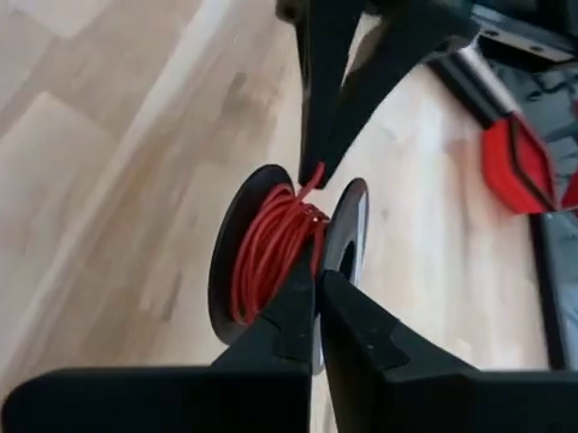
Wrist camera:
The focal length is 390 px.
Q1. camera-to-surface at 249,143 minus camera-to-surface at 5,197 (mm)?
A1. 105

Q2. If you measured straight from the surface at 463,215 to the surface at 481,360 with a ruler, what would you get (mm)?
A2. 159

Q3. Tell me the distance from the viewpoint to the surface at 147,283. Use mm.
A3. 197

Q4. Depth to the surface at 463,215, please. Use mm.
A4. 452

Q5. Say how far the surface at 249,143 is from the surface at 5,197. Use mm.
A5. 149

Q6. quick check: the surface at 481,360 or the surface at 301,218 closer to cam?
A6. surface at 301,218

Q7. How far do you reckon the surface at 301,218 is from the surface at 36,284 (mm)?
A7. 121

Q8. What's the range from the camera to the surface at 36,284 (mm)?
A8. 165

